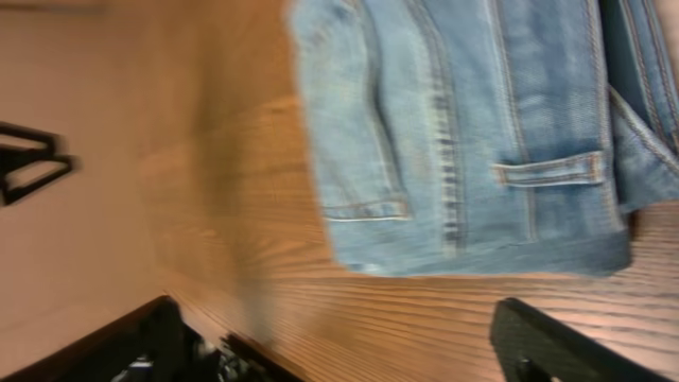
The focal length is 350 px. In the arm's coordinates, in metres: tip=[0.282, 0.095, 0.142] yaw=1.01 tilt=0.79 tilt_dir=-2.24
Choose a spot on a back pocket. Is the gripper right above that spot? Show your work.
Back pocket: pixel (364, 185)
Going straight down, the gripper lands at: (505, 200)
Offset right in the picture ≈ -0.087 m
Offset up in the picture ≈ -0.011 m, after correcting for the viewing angle (in raw pixels, the point is above the landing spot)
Picture right, in the arm's axes = (cos(yaw), sin(yaw)) = (cos(1.01), sin(1.01)) = (0.532, 0.847)
Picture up, in the arm's axes = (-sin(yaw), cos(yaw)) = (-0.847, 0.532)
Move = offset right × picture right + offset up × picture up = -0.087 × (0.532, 0.847) + (-0.011) × (-0.847, 0.532) = (-0.037, -0.080) m
New position = tip + move = (0.282, 0.095) + (-0.037, -0.080) = (0.245, 0.015) m
Length of the move = √((-0.037)² + (-0.080)²) = 0.088 m
Lined up (within 0.02 m)? 0.088 ≥ 0.02, so no
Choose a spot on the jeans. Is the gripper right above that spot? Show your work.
Jeans: pixel (491, 157)
Going straight down, the gripper lands at: (505, 200)
Offset right in the picture ≈ -0.010 m
Offset up in the picture ≈ 0.021 m
Picture right, in the arm's axes = (cos(yaw), sin(yaw)) = (cos(1.01), sin(1.01)) = (0.532, 0.847)
Picture up, in the arm's axes = (-sin(yaw), cos(yaw)) = (-0.847, 0.532)
Move = offset right × picture right + offset up × picture up = -0.010 × (0.532, 0.847) + 0.021 × (-0.847, 0.532) = (-0.023, 0.003) m
New position = tip + move = (0.282, 0.095) + (-0.023, 0.003) = (0.259, 0.098) m
Length of the move = √((-0.023)² + 0.003²) = 0.023 m
Lined up (within 0.02 m)? 0.023 ≥ 0.02, so no
